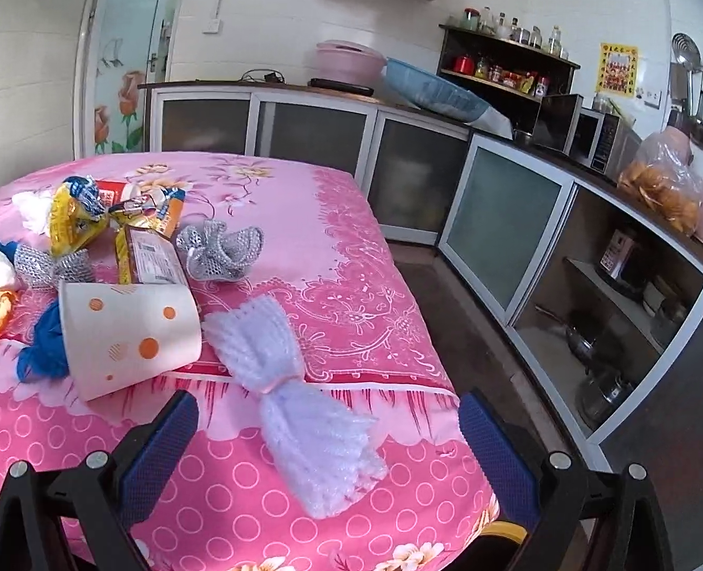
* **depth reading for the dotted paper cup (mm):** 140
